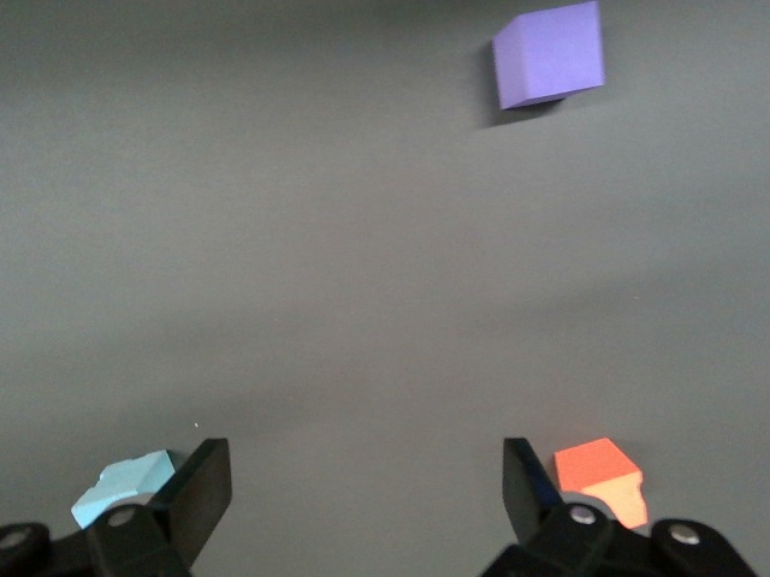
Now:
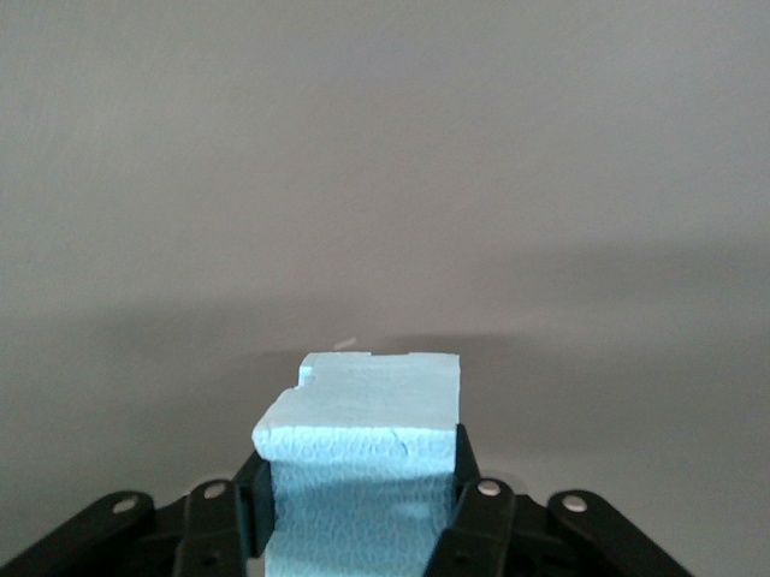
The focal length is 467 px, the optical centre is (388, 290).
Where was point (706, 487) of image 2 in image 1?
[413, 472]
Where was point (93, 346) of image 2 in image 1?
[51, 446]
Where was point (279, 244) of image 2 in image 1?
[150, 379]
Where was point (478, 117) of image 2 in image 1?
[243, 304]
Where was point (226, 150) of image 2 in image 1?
[112, 336]
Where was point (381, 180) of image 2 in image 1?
[199, 341]
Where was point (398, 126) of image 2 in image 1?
[202, 314]
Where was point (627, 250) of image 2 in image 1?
[336, 358]
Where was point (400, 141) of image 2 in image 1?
[204, 321]
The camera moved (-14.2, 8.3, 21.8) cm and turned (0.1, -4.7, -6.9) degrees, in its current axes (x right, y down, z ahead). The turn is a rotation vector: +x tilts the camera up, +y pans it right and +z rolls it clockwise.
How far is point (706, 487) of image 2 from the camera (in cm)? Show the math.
In image 1: (413, 472)
Lens distortion: small
Without the rotation = (413, 472) rotated by (-0.1, 4.7, 6.9) degrees = (429, 478)
Shift in x = 429 - 706 = -277 px
Pixels from centre = 429 - 388 = 41 px
Depth = (focal length * move right - pixels from centre * move ahead) / shift = (467 * (-14.2) - 41 * 21.8) / (-277) = (-6631.4 - 893.8) / (-277) = -7525.2 / (-277) = 27.2 cm
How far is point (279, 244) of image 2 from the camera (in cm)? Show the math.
In image 1: (150, 379)
Lens distortion: small
Without the rotation = (150, 379) rotated by (-0.1, 4.7, 6.9) degrees = (188, 351)
Shift in y = 351 - 244 = 107 px
Pixels from centre = 351 - 290 = 61 px
Depth = (focal length * move down - pixels from centre * move ahead) / shift = (467 * 8.3 - 61 * 21.8) / 107 = (3876.1 - 1329.8) / 107 = 2546.3 / 107 = 23.8 cm
